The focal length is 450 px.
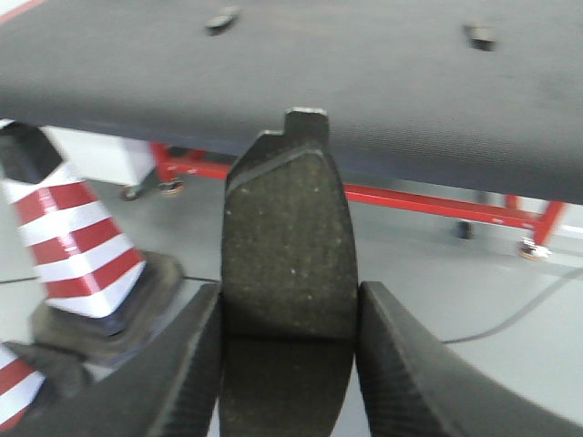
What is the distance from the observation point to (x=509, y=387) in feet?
4.018

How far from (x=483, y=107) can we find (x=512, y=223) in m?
1.084

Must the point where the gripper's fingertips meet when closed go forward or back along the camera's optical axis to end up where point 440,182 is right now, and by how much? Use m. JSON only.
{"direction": "forward", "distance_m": 0.444}

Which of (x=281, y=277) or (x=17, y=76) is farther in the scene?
(x=17, y=76)

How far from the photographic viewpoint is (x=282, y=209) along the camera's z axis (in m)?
0.118

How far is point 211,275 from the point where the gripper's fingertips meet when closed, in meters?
1.493

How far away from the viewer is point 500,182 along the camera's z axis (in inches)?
21.49

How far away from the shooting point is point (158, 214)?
1816 mm

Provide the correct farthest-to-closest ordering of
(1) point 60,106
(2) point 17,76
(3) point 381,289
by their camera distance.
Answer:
(2) point 17,76, (1) point 60,106, (3) point 381,289

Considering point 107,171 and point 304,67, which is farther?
point 107,171

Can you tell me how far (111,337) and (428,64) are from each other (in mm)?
910

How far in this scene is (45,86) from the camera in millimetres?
749

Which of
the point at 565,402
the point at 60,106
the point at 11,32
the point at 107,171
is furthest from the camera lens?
the point at 107,171

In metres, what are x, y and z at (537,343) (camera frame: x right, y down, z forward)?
(0.709, 0.406, 1.314)

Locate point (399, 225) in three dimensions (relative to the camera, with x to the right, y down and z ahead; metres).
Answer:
(0.402, 0.082, 1.694)

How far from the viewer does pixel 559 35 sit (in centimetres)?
73.8

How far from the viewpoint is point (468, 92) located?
2.029ft

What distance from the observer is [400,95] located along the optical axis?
621 millimetres

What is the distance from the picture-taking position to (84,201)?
0.995m

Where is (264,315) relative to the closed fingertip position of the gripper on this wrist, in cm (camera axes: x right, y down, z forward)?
(-0.7, -0.1, -0.4)

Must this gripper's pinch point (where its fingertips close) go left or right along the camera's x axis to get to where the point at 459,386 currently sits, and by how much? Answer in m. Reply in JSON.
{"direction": "right", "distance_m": 0.026}

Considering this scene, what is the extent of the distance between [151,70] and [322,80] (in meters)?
0.272

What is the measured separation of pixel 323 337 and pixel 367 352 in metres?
0.012

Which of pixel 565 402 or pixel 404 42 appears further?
pixel 565 402

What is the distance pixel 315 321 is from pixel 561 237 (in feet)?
5.797

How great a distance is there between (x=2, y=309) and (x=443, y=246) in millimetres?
1513

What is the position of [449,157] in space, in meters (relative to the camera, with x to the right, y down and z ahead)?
(0.189, -0.055, 0.543)
